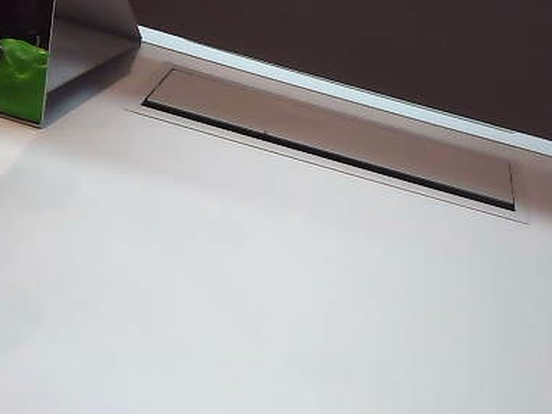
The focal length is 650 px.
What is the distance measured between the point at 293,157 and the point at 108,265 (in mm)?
230

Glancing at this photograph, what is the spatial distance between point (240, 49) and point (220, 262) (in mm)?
334

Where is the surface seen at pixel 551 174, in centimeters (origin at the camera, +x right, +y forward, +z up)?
(29.4, 69.6, 3.4)

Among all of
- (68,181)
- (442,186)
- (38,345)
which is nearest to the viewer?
(38,345)

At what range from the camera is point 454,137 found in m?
0.72

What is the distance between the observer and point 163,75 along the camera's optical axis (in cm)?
70.3

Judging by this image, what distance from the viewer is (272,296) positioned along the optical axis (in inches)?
18.16

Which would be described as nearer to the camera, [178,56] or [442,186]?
[442,186]

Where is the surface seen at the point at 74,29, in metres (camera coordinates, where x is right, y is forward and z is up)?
(-0.207, 0.698, 0.182)

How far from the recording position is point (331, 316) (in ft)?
1.50

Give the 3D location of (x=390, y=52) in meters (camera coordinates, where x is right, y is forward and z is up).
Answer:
(0.121, 0.701, 0.163)

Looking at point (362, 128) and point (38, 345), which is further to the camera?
point (362, 128)

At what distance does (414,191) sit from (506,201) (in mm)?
96

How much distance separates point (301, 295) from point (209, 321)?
0.07 m

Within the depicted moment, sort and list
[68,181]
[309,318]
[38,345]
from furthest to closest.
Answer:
[68,181] > [309,318] > [38,345]

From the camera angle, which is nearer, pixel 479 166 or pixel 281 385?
pixel 281 385

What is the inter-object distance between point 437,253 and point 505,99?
247 mm

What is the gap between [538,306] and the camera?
0.51 m

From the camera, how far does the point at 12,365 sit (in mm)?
374

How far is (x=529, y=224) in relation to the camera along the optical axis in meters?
0.61

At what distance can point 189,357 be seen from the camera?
1.319ft

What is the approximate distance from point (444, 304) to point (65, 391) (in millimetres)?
278

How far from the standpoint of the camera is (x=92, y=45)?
695mm
